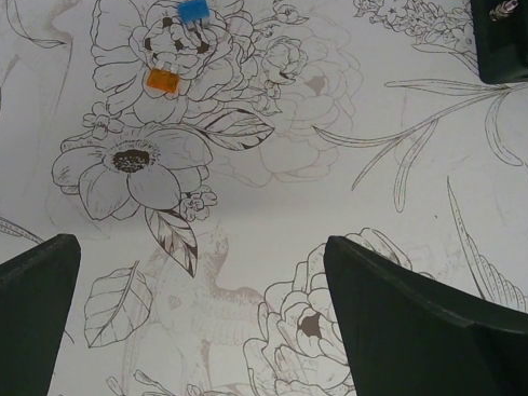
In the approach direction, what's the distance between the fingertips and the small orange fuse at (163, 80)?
14.7cm forward.

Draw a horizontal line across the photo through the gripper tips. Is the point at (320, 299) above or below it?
The point at (320, 299) appears below the gripper tips in the photo.

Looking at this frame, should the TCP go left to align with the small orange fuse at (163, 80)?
yes

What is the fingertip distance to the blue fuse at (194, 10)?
Close to 18.3cm.

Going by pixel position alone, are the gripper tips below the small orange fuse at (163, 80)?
Yes.

